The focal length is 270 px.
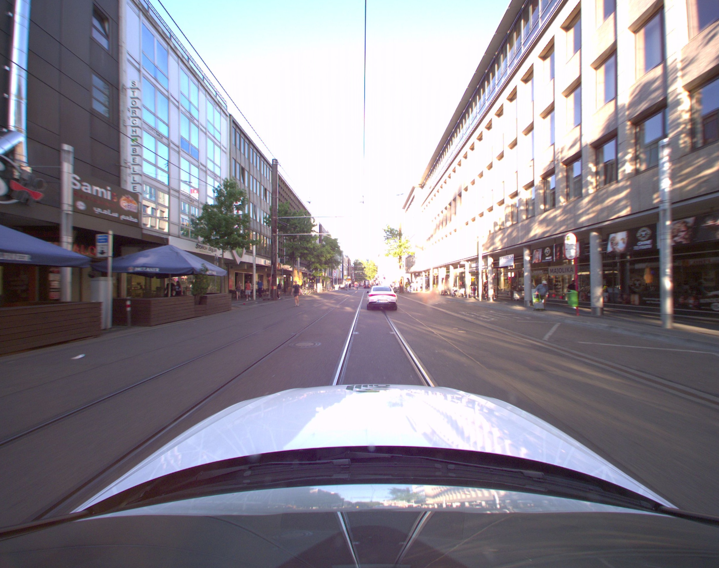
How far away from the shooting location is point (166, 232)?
57.4 feet

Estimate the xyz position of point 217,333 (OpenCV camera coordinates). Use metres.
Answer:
(-4.63, 1.59, 8.45)

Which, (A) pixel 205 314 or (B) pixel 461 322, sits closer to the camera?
(B) pixel 461 322

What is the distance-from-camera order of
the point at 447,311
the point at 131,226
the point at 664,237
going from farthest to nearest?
the point at 447,311 → the point at 131,226 → the point at 664,237

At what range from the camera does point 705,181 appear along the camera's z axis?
7806 millimetres

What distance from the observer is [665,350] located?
20.1 feet

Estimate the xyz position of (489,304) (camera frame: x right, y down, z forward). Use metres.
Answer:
(8.31, 1.44, 17.85)

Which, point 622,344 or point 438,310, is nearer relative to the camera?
point 622,344

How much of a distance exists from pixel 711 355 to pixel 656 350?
783 mm

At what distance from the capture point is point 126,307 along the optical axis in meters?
9.08

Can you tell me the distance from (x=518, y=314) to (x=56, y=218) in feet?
62.9

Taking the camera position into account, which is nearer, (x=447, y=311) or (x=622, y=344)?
(x=622, y=344)

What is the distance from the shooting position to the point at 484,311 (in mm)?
15099

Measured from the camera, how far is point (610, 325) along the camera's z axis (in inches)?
346

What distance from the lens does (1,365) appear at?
5.13 metres

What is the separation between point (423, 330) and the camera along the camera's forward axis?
9167 millimetres

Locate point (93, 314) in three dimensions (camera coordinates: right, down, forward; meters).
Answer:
(-7.66, 0.89, 7.62)

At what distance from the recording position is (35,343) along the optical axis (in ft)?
20.7

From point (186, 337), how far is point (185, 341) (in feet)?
2.45

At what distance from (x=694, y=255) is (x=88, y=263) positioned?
2517cm

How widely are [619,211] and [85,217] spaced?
66.9 feet

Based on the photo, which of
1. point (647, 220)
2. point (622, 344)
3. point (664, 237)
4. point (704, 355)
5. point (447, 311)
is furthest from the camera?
point (447, 311)

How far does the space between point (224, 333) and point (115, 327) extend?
415 centimetres
